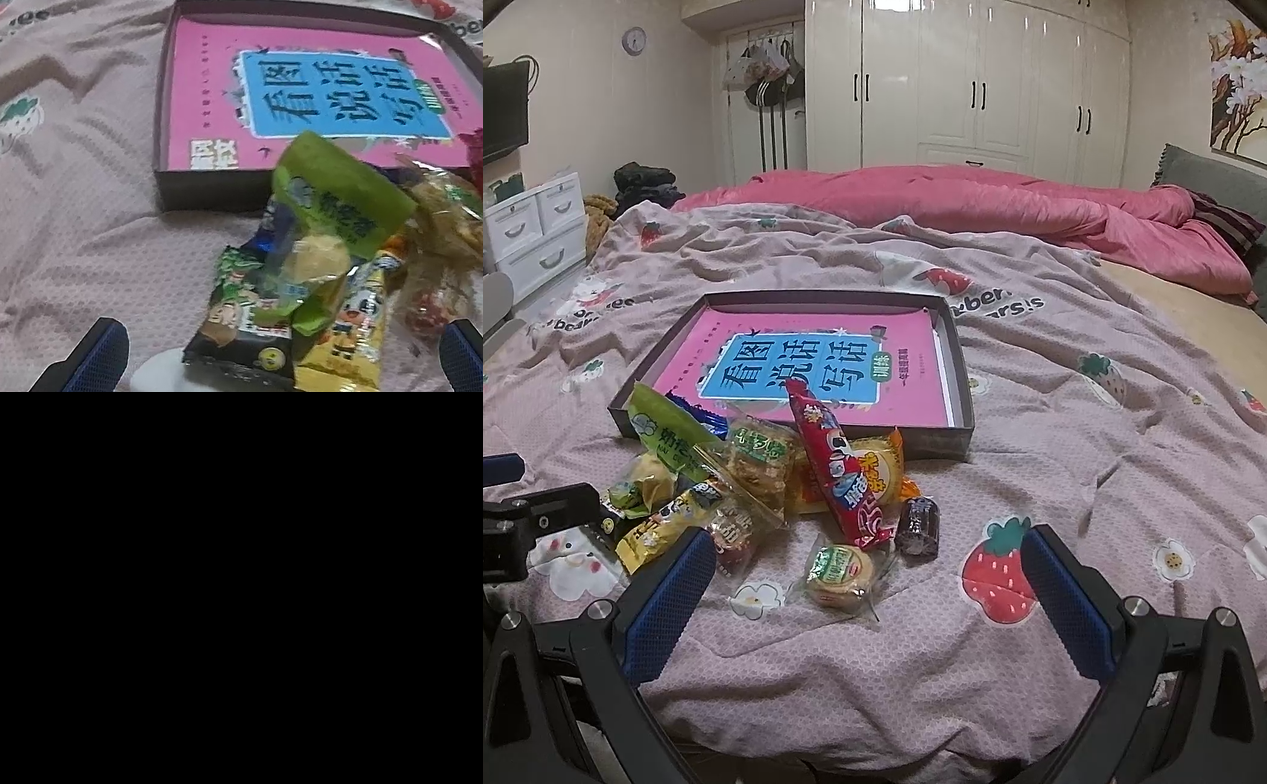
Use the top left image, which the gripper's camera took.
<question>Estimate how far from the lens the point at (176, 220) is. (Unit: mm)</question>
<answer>218 millimetres from the camera.</answer>
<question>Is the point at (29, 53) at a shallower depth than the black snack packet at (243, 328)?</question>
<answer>nope</answer>
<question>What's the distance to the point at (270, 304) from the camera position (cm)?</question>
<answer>Looks like 17.5 centimetres.</answer>
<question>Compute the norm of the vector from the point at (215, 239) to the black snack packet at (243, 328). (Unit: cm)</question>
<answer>It's about 6.0 centimetres.</answer>
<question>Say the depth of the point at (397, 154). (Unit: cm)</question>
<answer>Close to 26.2 centimetres.</answer>
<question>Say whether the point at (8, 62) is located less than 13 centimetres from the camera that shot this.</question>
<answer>nope</answer>
